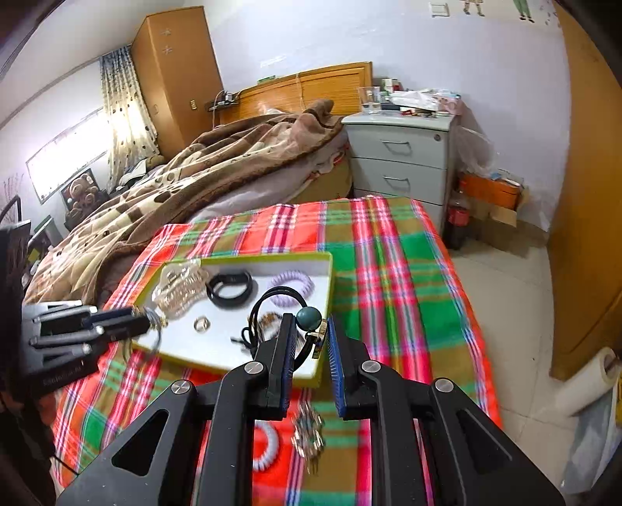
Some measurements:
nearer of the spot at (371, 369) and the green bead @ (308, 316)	the spot at (371, 369)
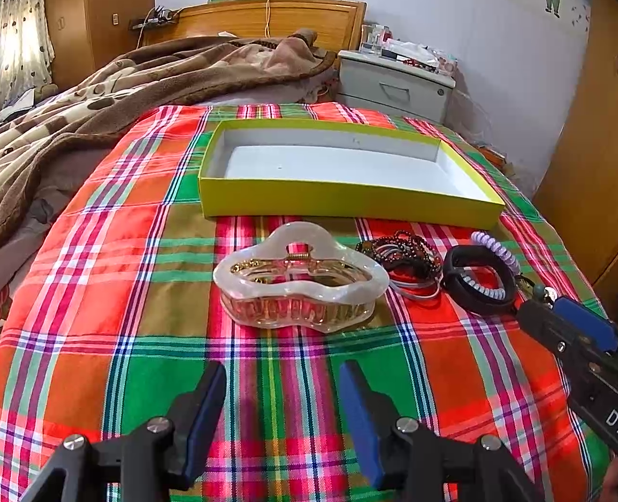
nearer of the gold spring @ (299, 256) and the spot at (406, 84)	the gold spring @ (299, 256)
